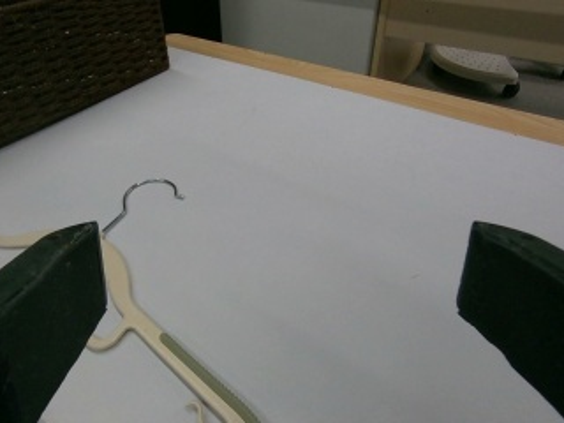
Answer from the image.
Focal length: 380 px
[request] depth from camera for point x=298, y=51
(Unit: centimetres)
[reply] 162.2 cm
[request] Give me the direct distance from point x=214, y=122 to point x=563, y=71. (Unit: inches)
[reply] 77.1 in
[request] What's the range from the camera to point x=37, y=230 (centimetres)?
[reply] 29.4 cm
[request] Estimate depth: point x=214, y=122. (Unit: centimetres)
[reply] 41.9 cm
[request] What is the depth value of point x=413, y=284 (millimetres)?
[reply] 257 mm
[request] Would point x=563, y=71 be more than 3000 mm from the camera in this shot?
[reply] no
